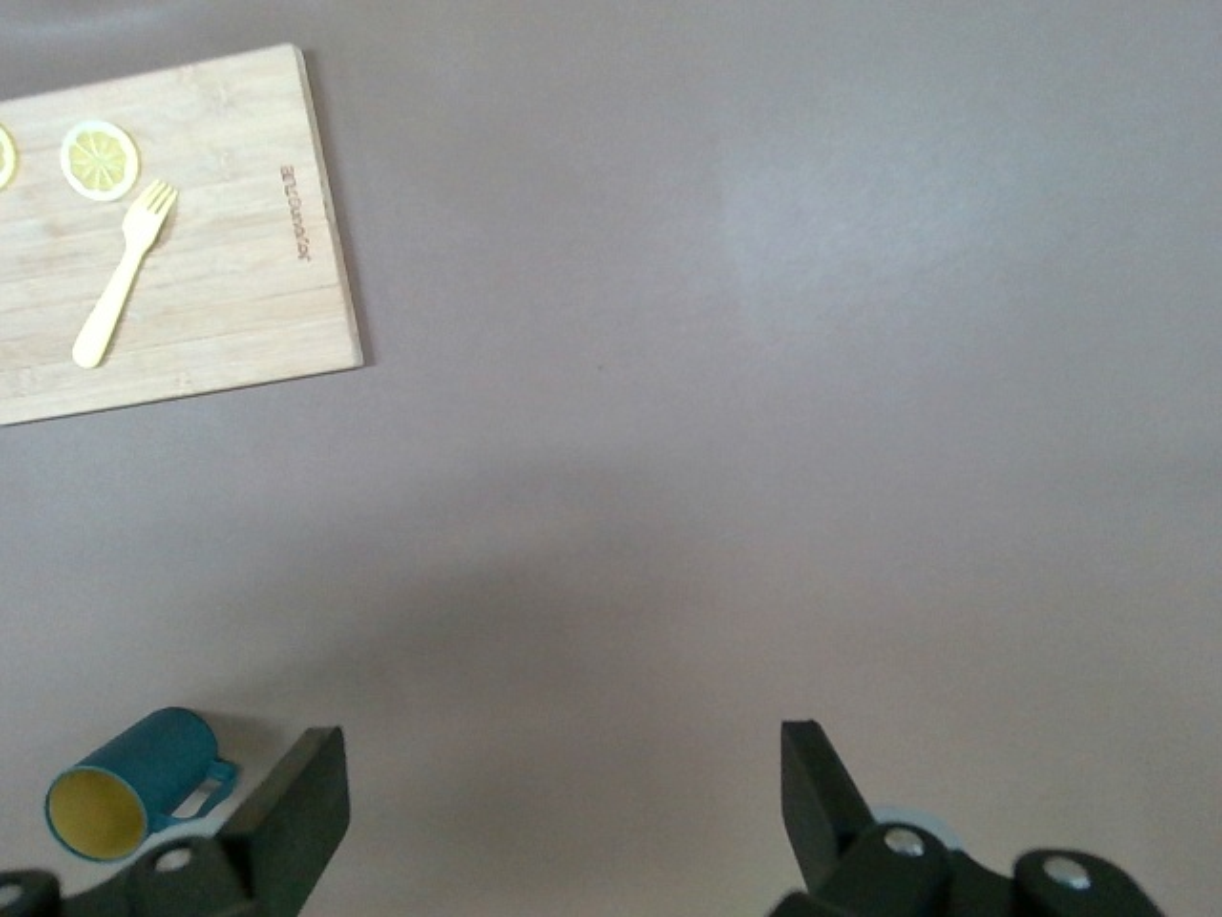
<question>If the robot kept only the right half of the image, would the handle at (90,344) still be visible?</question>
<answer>No.</answer>
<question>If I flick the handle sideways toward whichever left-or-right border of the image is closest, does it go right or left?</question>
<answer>Left.</answer>
